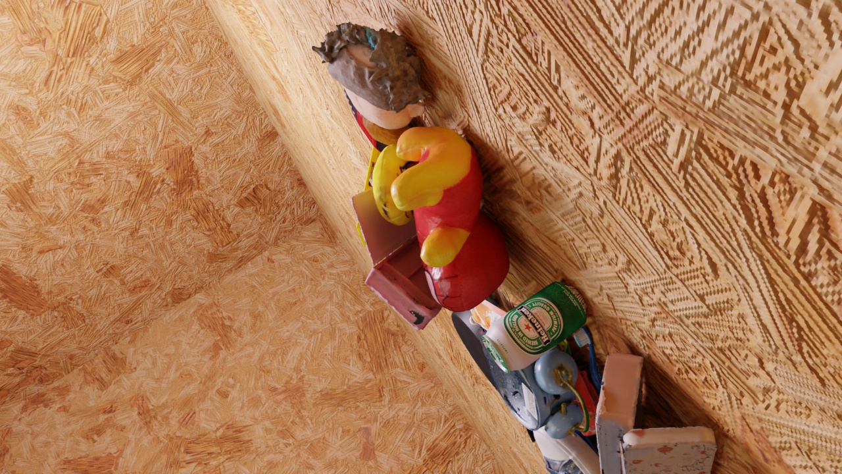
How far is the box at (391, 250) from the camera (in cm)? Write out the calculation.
Edge pixels: (368, 188), (415, 328)
Actual span ≈ 19.1 cm
Span in pixels = sqrt((415 - 368)^2 + (328 - 188)^2) = 148 px
Focal length ≈ 600 px
Distance = focal length * actual span / span in pixels = 600 * 19.1 / 148 = 77.4 cm
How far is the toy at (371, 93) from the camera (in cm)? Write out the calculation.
Edge pixels: (342, 23), (407, 128)
Actual span ≈ 13.3 cm
Span in pixels = sqrt((407 - 342)^2 + (128 - 23)^2) = 123 px
Distance = focal length * actual span / span in pixels = 600 * 13.3 / 123 = 64.9 cm
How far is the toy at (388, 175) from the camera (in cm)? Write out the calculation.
Edge pixels: (388, 145), (395, 225)
Actual span ≈ 9.2 cm
Span in pixels = sqrt((395 - 388)^2 + (225 - 145)^2) = 80 px
Distance = focal length * actual span / span in pixels = 600 * 9.2 / 80 = 69.0 cm
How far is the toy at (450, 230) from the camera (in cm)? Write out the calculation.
Edge pixels: (414, 127), (472, 308)
Actual span ≈ 20.5 cm
Span in pixels = sqrt((472 - 414)^2 + (308 - 127)^2) = 190 px
Distance = focal length * actual span / span in pixels = 600 * 20.5 / 190 = 64.7 cm
